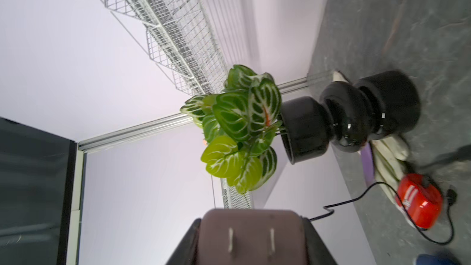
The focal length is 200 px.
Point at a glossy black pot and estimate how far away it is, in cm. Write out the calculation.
Pixel: (365, 110)
Edges: (285, 128), (419, 102)
Size in pixels = √((419 − 285)² + (128 − 102)²) = 136 px
Physical size ≈ 18.1 cm
Distance = focal length × physical size / size in pixels = 200 × 18.1 / 136 = 26.6 cm
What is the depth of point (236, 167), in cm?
19.9
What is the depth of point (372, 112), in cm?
27.6
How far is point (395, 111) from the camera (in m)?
0.270
